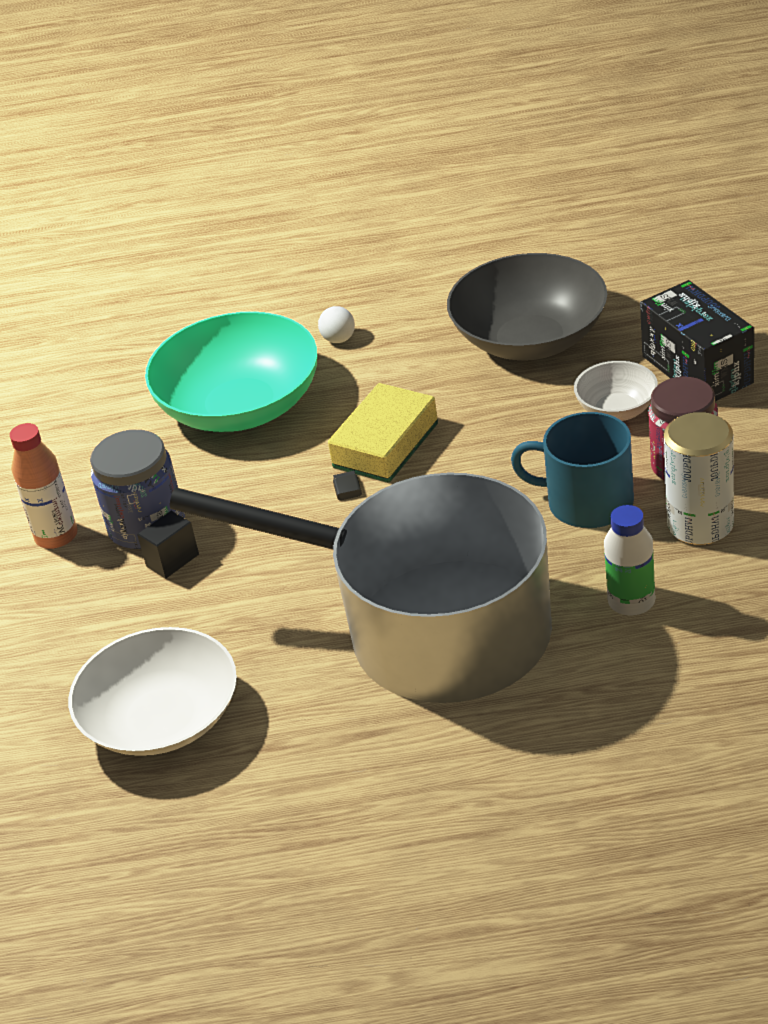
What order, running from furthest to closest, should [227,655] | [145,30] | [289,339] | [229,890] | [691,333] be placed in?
[145,30] > [289,339] > [691,333] > [227,655] > [229,890]

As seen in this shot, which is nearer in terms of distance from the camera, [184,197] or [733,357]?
[733,357]

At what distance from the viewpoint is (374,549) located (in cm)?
188.0

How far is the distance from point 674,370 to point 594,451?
0.574 ft

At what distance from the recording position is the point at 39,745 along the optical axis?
1811mm

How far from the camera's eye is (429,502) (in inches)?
73.99

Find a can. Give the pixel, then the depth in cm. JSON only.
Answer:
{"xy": [699, 478], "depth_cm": 184.6}

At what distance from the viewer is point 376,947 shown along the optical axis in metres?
1.587

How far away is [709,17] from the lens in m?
2.739

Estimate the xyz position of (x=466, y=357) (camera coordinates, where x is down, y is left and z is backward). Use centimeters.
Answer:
(-17.7, -9.4, -219.3)

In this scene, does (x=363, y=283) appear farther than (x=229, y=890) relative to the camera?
Yes

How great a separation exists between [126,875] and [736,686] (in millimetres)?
576

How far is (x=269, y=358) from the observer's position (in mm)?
2216

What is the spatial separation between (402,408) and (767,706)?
0.552 metres

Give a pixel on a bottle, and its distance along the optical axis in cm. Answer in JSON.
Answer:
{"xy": [629, 562], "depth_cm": 180.0}

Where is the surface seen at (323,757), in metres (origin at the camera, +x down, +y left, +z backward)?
(0.225, 0.055, -1.755)

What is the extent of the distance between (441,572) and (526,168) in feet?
2.538

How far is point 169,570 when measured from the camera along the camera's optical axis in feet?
6.448

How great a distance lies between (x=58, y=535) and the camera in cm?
201.8
